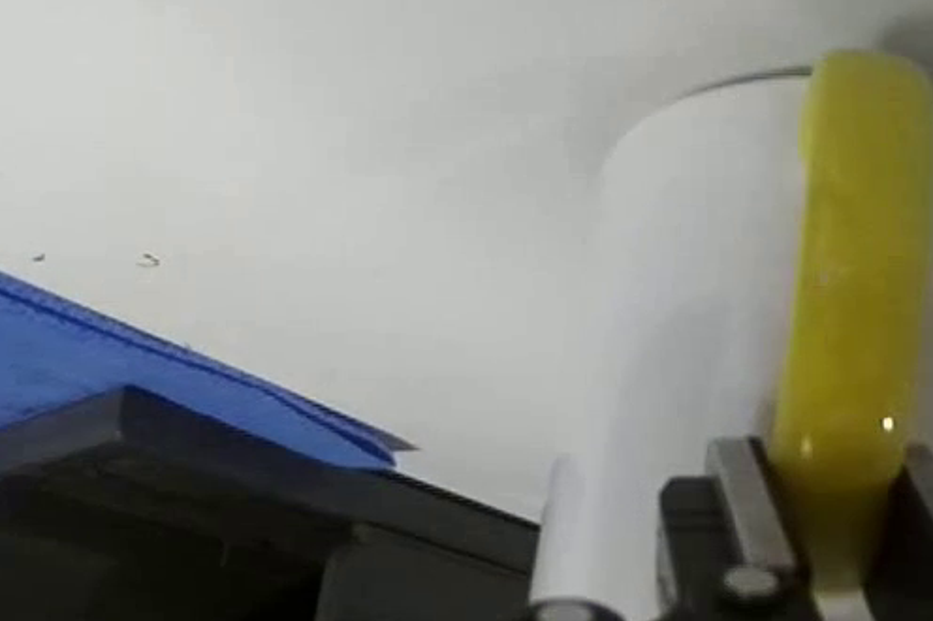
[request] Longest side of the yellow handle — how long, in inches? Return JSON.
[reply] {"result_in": 2.8}
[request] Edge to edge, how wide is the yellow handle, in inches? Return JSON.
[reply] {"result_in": 0.6}
